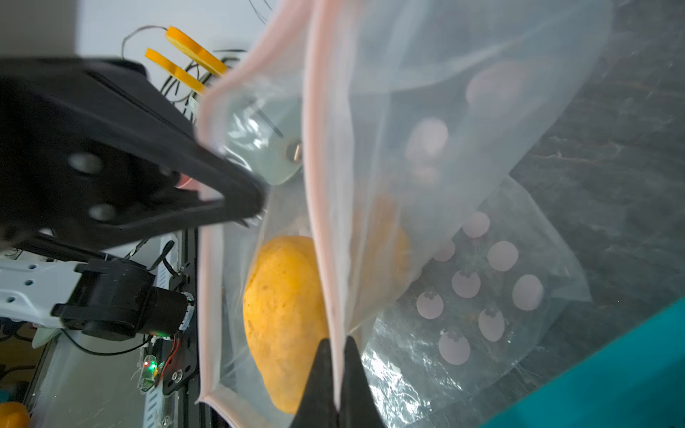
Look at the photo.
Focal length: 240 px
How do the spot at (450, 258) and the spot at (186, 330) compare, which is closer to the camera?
the spot at (450, 258)
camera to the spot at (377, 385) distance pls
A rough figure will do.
0.22 m
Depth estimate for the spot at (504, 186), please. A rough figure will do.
0.25 m
